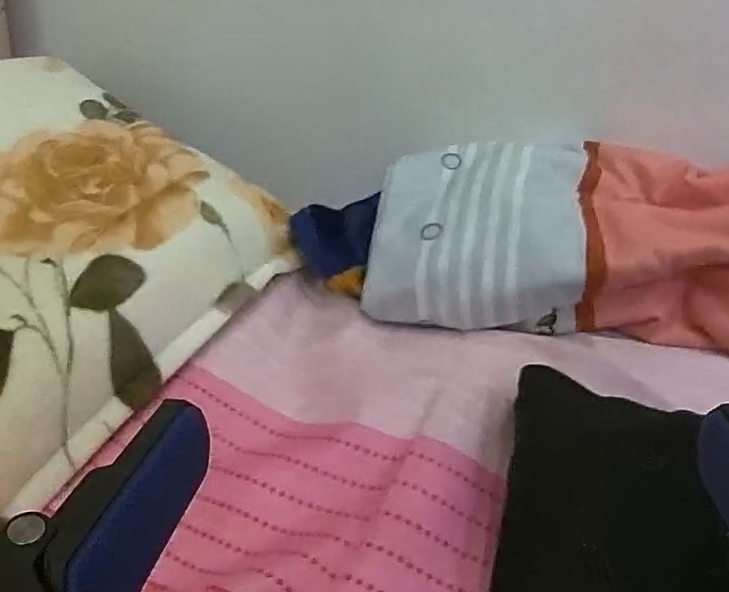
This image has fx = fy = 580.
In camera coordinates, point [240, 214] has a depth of 40.9 centimeters.
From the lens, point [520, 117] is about 46.7 centimeters away.
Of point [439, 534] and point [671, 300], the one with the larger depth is point [671, 300].
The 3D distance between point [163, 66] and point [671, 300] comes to 55.1 centimeters.
